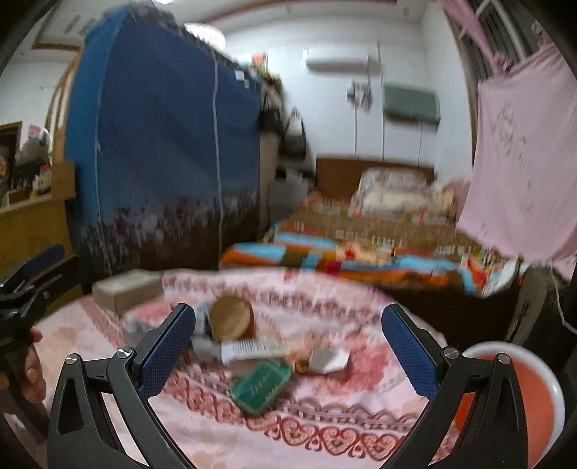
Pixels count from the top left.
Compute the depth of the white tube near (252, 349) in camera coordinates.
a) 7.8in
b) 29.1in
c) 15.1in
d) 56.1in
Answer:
a
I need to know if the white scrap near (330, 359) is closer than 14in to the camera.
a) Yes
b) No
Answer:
a
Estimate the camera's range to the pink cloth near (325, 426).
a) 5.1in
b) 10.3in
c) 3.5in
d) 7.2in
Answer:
a
